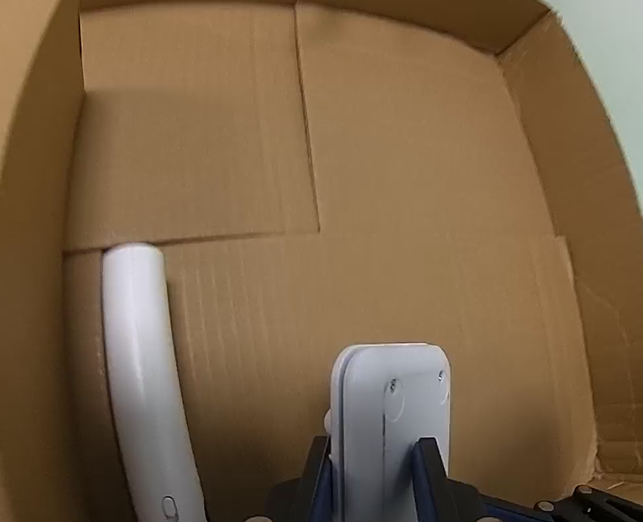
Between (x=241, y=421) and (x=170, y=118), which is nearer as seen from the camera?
(x=241, y=421)

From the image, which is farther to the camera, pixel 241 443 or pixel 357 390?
pixel 241 443

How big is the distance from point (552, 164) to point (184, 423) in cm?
26.5

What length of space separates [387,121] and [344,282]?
0.332 ft

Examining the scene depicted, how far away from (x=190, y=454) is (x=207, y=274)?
0.239 ft

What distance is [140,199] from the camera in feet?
0.54

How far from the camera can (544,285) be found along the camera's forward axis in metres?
0.22

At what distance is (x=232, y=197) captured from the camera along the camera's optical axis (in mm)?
177

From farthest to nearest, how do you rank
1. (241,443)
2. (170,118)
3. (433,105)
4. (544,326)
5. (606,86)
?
(606,86)
(433,105)
(544,326)
(170,118)
(241,443)

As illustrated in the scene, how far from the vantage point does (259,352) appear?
0.16 metres

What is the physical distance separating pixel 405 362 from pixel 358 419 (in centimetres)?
2.3

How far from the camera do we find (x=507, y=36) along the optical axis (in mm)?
266

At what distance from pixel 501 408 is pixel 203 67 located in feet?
0.78

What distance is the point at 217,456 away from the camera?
5.45 inches

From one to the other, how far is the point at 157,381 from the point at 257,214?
0.287 feet

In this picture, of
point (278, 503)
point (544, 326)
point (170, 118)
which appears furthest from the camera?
point (544, 326)

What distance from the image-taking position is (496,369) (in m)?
0.19

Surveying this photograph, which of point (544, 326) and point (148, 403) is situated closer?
point (148, 403)

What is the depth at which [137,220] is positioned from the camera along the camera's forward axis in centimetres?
16.1

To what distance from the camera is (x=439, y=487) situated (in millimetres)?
85

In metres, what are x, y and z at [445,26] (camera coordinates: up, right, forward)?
(0.180, 0.083, 0.260)

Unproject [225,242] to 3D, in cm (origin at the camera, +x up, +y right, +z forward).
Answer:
(0.9, -4.0, 17.0)

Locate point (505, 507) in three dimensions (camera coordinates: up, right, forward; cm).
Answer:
(-8.4, 6.3, 11.2)
